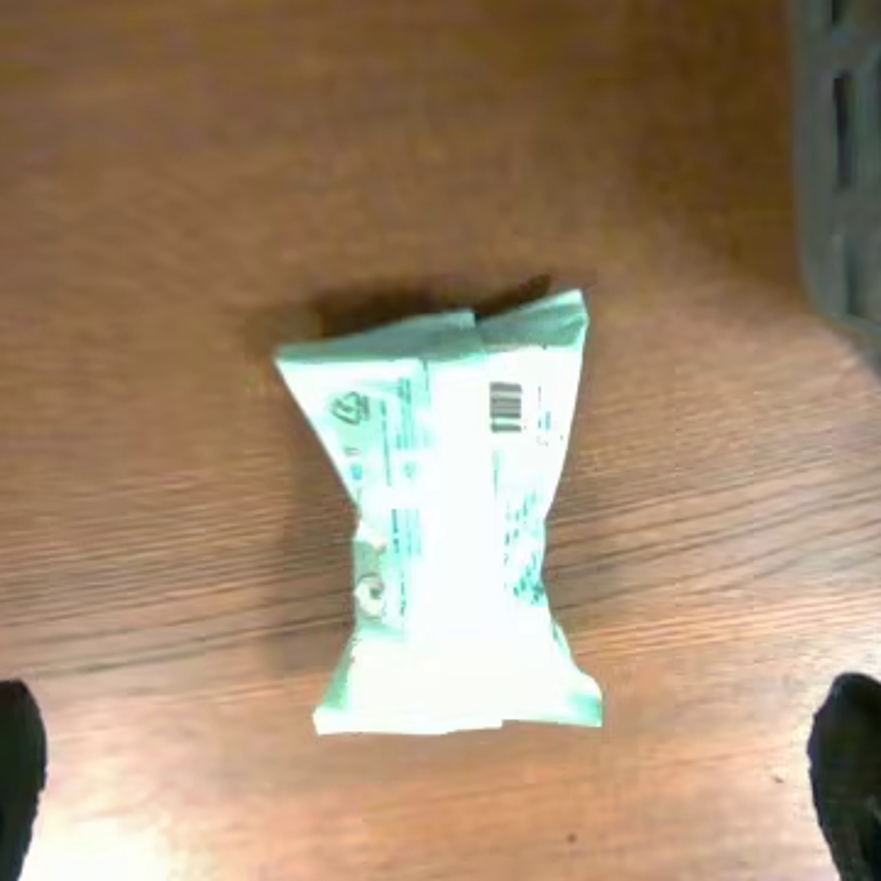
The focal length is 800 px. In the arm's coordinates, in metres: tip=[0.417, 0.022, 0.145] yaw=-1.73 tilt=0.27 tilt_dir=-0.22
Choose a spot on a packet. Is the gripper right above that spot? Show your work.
Packet: pixel (436, 395)
Going straight down, the gripper lands at: (431, 486)
Offset right in the picture ≈ 0.001 m
Offset up in the picture ≈ 0.024 m
Picture right, in the arm's axes = (cos(yaw), sin(yaw)) = (cos(-1.73), sin(-1.73)) = (-0.159, -0.987)
Picture up, in the arm's axes = (-sin(yaw), cos(yaw)) = (0.987, -0.159)
Move = offset right × picture right + offset up × picture up = 0.001 × (-0.159, -0.987) + 0.024 × (0.987, -0.159) = (0.024, -0.005) m
New position = tip + move = (0.417, 0.022) + (0.024, -0.005) = (0.441, 0.017) m
Distance to move = √(0.024² + (-0.005)²) = 0.025 m
Lined up (within 0.02 m)? 0.025 ≥ 0.02, so no
